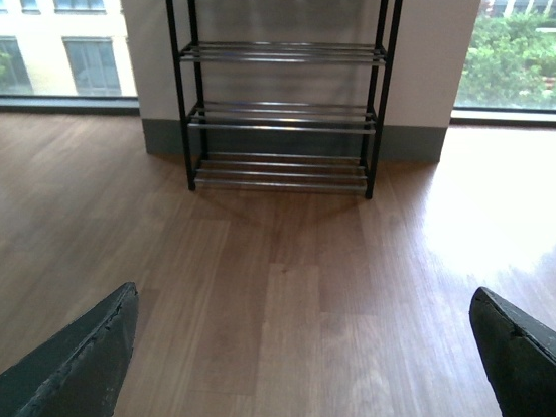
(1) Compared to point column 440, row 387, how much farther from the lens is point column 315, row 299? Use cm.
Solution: 15.5 centimetres
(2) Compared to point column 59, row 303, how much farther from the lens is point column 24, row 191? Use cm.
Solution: 34.2 centimetres
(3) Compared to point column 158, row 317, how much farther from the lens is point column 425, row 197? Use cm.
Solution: 36.6 centimetres
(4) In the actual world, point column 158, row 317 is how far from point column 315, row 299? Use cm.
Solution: 30.2 centimetres
